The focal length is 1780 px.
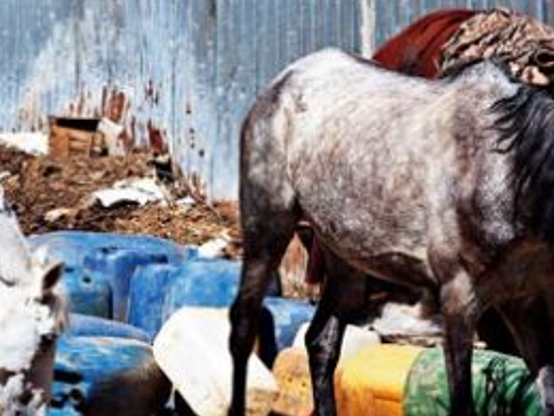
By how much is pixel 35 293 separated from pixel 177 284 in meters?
2.35

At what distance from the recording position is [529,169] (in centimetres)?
683

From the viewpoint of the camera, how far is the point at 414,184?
7.17 m

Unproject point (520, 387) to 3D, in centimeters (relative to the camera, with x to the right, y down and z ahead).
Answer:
(111, 82, 819)

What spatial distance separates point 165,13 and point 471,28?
257 inches

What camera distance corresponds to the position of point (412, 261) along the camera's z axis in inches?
286

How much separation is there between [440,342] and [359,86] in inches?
79.1

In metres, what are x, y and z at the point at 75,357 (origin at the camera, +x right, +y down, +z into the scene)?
(-1.04, 0.77, 9.14)

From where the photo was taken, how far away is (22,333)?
26.5 feet

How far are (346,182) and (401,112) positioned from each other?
1.22 feet

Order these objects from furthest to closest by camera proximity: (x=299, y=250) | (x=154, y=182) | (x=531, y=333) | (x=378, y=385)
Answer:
(x=154, y=182) > (x=299, y=250) > (x=378, y=385) > (x=531, y=333)

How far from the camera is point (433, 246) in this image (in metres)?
7.09

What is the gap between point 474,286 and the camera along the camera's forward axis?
6997 millimetres

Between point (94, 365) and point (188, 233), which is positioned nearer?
point (94, 365)

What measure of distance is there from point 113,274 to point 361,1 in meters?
3.60

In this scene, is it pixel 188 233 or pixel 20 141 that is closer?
pixel 188 233

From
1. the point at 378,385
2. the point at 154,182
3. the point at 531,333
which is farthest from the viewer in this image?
the point at 154,182

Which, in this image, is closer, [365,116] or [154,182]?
[365,116]

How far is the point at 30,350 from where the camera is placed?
8.10m

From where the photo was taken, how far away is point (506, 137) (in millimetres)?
6944

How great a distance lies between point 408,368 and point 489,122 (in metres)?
2.08

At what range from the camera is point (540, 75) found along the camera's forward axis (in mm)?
9358

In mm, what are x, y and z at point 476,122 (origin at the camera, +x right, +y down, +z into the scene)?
(785, -336, 7098)
